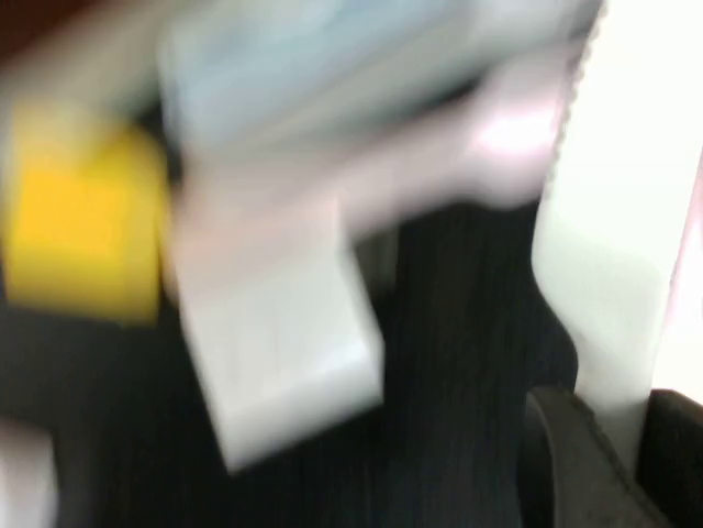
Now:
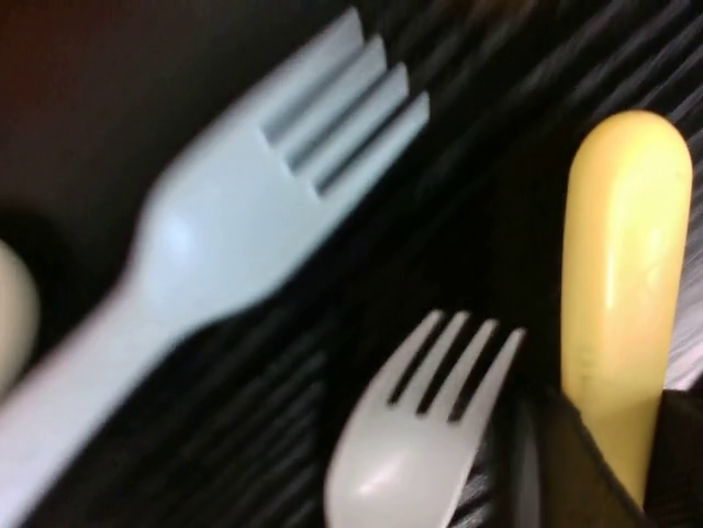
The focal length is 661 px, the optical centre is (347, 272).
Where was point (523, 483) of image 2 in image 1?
on the gripper
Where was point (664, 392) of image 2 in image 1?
on the gripper
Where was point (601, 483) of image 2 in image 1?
on the gripper
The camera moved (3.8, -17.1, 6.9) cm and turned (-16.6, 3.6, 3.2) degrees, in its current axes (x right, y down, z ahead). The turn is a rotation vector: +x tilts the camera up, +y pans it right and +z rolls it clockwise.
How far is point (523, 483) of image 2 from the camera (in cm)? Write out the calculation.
In image 1: it moves with the camera, so can't triangulate
Depth ≈ 10.4 cm
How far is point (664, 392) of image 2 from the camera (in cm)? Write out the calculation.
In image 1: it moves with the camera, so can't triangulate
Depth ≈ 10.9 cm
